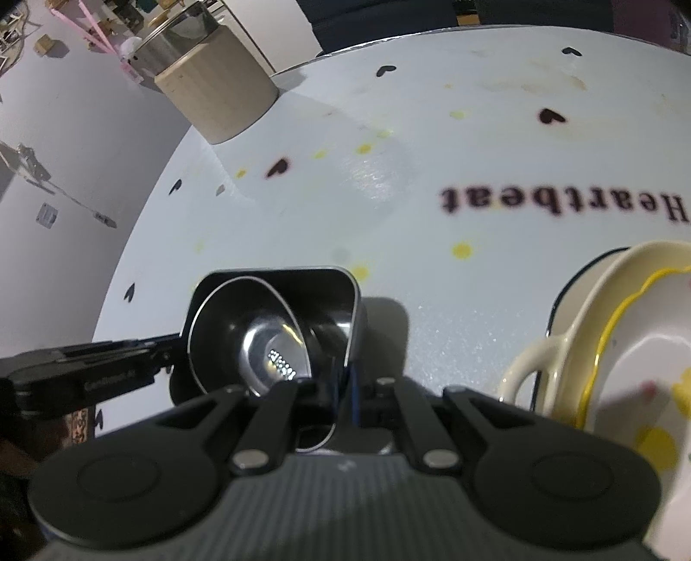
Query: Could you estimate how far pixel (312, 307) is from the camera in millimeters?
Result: Approximately 207 millimeters
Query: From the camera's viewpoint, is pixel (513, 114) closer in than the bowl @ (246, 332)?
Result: No
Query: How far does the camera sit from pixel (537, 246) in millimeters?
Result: Approximately 197 millimeters
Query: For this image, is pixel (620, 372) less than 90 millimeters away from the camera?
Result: No
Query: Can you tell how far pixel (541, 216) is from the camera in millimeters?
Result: Approximately 203 millimeters
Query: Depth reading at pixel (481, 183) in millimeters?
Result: Approximately 233 millimeters
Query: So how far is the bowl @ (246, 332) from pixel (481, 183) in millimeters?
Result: Approximately 212 millimeters
